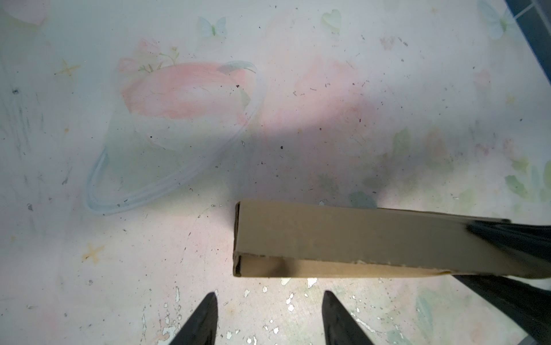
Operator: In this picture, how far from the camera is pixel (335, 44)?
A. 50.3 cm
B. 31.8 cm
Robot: B.
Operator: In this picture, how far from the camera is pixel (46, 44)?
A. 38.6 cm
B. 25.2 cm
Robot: B.
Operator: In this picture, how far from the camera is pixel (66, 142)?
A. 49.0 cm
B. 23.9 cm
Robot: B.
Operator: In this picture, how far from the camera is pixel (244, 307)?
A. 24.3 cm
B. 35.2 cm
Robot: A.
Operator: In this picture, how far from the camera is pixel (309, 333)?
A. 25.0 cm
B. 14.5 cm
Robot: A.
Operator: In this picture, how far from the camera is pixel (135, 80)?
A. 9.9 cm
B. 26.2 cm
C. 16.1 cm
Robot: B.
